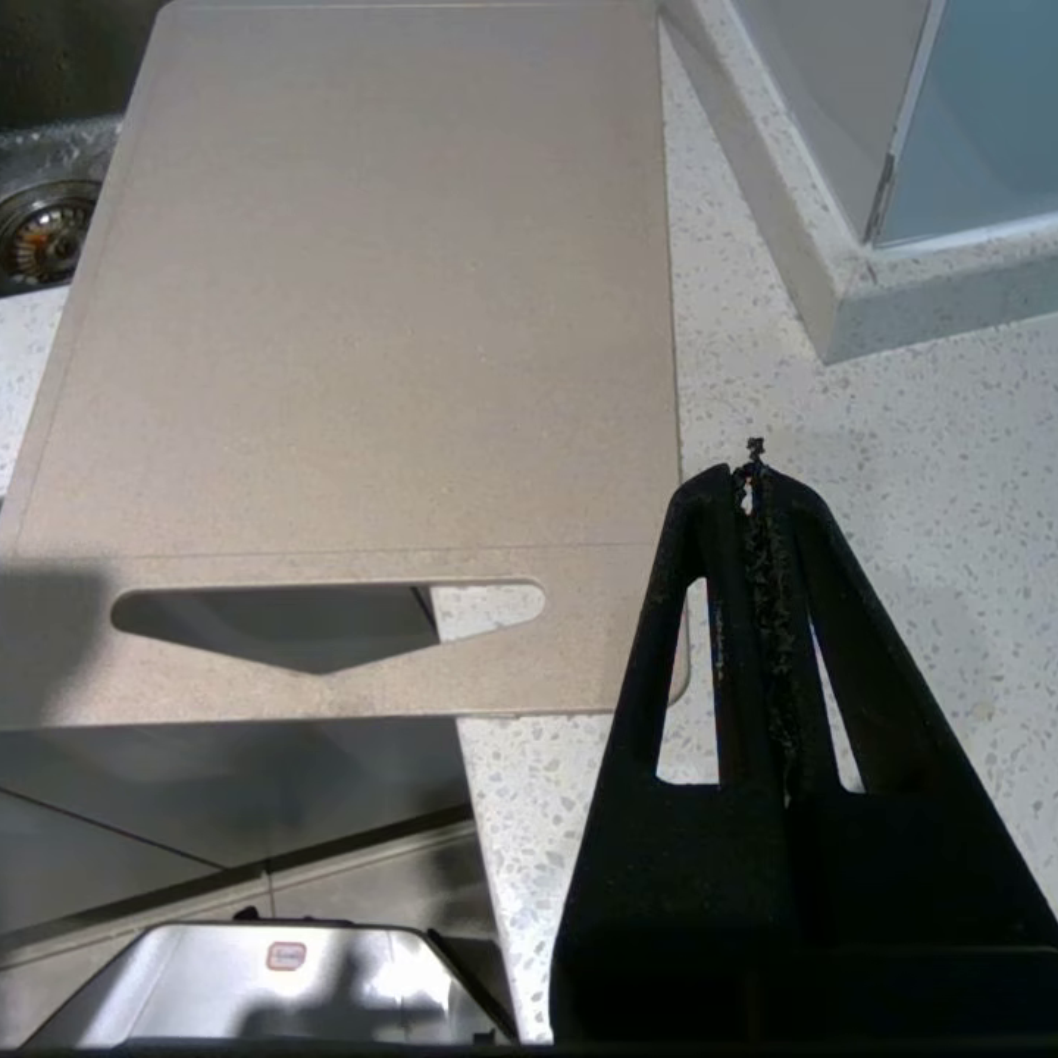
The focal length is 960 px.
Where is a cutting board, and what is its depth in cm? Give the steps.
Location: (371, 324)
Endpoints: (47, 365), (675, 365)
Apparent span = 675 - 47 = 628 px
True span ~ 24.7 cm
Distance = focal length * true span / apparent span = 960 * 24.7 / 628 = 37.8 cm
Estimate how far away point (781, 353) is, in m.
0.385
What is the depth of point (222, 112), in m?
0.440
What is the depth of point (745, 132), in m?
0.401
